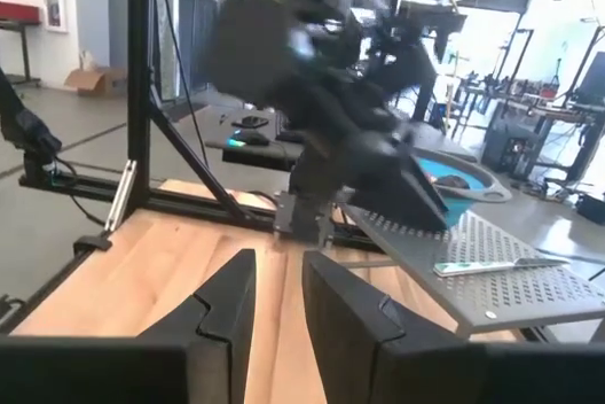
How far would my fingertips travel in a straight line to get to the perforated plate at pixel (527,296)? 16.9 in.
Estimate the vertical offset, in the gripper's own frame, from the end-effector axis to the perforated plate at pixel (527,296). 7.4 in down.
